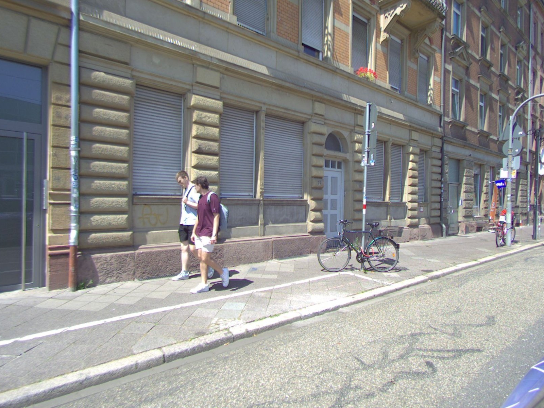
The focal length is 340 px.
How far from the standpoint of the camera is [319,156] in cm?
893

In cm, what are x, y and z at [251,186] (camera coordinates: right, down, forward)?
(-48, -39, 790)

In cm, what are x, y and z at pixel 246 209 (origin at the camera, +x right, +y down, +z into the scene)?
(-57, 12, 761)

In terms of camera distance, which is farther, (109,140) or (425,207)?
(425,207)

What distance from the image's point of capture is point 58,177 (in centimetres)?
518

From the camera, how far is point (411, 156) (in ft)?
39.8

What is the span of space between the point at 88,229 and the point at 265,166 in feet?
13.5

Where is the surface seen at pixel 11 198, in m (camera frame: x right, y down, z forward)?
(-3.90, -0.07, 5.04)

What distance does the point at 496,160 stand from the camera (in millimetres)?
17882

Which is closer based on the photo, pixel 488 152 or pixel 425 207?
pixel 425 207

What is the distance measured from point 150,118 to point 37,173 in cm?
207

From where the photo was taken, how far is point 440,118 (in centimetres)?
1374

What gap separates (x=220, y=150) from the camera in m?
7.31

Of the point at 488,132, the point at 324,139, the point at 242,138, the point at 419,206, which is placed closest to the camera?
the point at 242,138

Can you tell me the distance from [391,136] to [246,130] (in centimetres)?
581

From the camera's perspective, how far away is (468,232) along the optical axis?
1543 cm

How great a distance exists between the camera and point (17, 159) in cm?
509

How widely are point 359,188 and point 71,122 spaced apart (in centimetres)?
764

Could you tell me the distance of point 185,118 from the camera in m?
6.64

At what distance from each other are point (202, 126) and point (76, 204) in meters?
2.63

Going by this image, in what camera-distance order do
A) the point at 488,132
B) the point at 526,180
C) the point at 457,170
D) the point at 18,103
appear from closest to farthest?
the point at 18,103, the point at 457,170, the point at 488,132, the point at 526,180

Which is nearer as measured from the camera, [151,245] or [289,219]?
[151,245]

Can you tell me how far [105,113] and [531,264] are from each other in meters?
10.0
